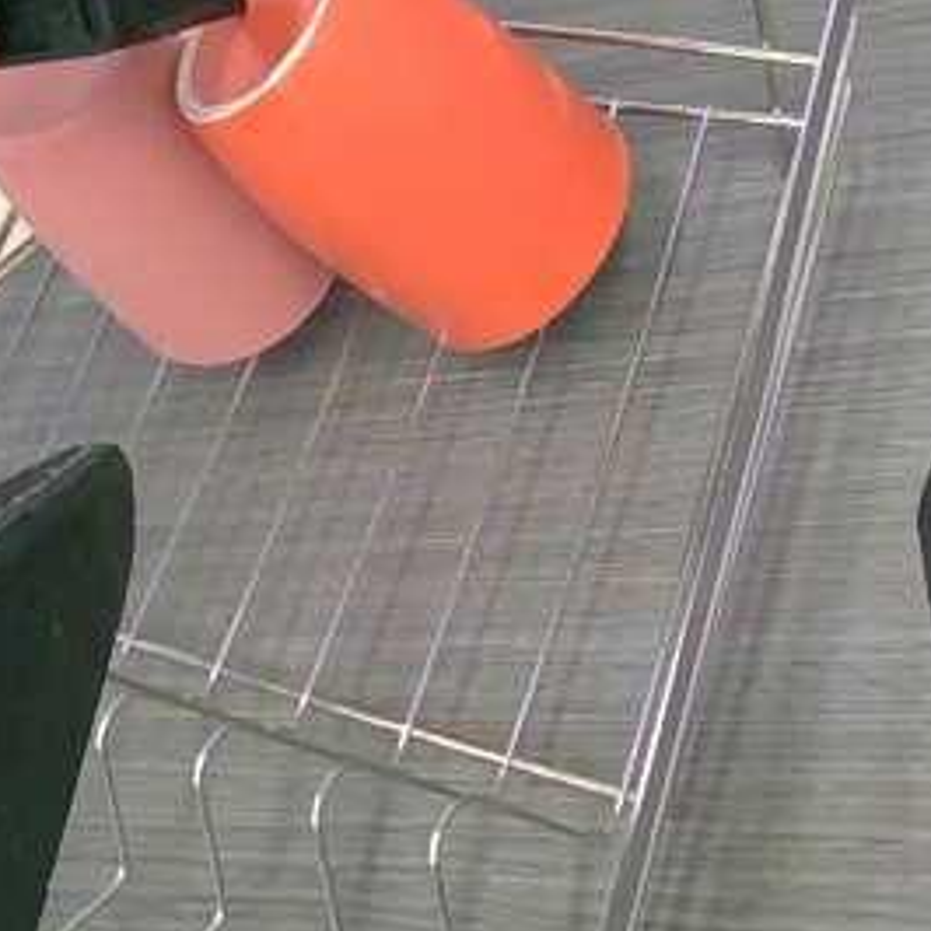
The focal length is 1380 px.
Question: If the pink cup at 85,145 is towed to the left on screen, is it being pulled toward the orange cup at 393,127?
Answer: no

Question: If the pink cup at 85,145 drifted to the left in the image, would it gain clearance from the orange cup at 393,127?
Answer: yes

